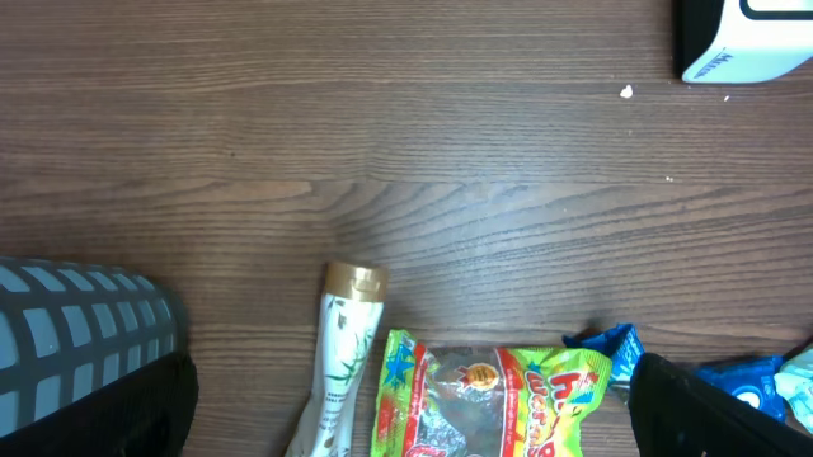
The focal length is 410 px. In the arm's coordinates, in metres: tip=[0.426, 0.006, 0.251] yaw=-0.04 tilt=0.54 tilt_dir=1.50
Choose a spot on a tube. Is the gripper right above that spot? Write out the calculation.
Tube: pixel (353, 292)
Spot straight below the gripper: (401, 295)
Offset right in the picture: about -0.034 m
Offset up in the picture: about 0.006 m
Picture right, in the arm's axes = (cos(yaw), sin(yaw)) = (cos(-0.04), sin(-0.04)) = (0.999, -0.040)
Picture up, in the arm's axes = (-sin(yaw), cos(yaw)) = (0.040, 0.999)
Move = offset right * picture right + offset up * picture up = -0.034 * (0.999, -0.040) + 0.006 * (0.040, 0.999) = (-0.034, 0.007) m
New position = tip + move = (0.426, 0.006) + (-0.034, 0.007) = (0.392, 0.013) m
Distance to move = sqrt((-0.034)^2 + 0.007^2) = 0.035 m
Lined up (within 0.02 m)? 0.035 >= 0.02, so no
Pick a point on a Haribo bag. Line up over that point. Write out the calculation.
Haribo bag: pixel (484, 401)
Spot straight below the gripper: (401, 295)
Offset right in the picture: about 0.063 m
Offset up in the picture: about -0.075 m
Picture right, in the arm's axes = (cos(yaw), sin(yaw)) = (cos(-0.04), sin(-0.04)) = (0.999, -0.040)
Picture up, in the arm's axes = (-sin(yaw), cos(yaw)) = (0.040, 0.999)
Move = offset right * picture right + offset up * picture up = 0.063 * (0.999, -0.040) + (-0.075) * (0.040, 0.999) = (0.060, -0.077) m
New position = tip + move = (0.426, 0.006) + (0.060, -0.077) = (0.486, -0.071) m
Distance to move = sqrt(0.060^2 + (-0.077)^2) = 0.098 m
Lined up before the move (within 0.02 m)? 0.098 >= 0.02, so no
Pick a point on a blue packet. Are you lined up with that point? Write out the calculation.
Blue packet: pixel (743, 380)
Spot straight below the gripper: (401, 295)
Offset right in the picture: about 0.269 m
Offset up in the picture: about -0.061 m
Picture right, in the arm's axes = (cos(yaw), sin(yaw)) = (cos(-0.04), sin(-0.04)) = (0.999, -0.040)
Picture up, in the arm's axes = (-sin(yaw), cos(yaw)) = (0.040, 0.999)
Move = offset right * picture right + offset up * picture up = 0.269 * (0.999, -0.040) + (-0.061) * (0.040, 0.999) = (0.266, -0.072) m
New position = tip + move = (0.426, 0.006) + (0.266, -0.072) = (0.692, -0.066) m
Distance to move = sqrt(0.266^2 + (-0.072)^2) = 0.276 m
Lined up (within 0.02 m)? 0.276 >= 0.02, so no
